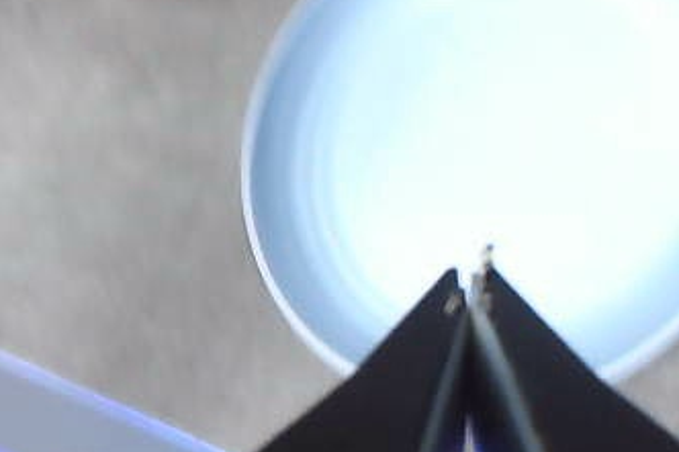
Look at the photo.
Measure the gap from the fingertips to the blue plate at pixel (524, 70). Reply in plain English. The Euclidean distance from the gripper fingertips to the blue plate is 24.4 centimeters.
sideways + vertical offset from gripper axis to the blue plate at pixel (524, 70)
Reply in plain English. In the gripper frame, pointing the fingers straight at the blue plate at pixel (524, 70) calls for a shift of 2.1 centimeters to the right and 4.3 centimeters down.
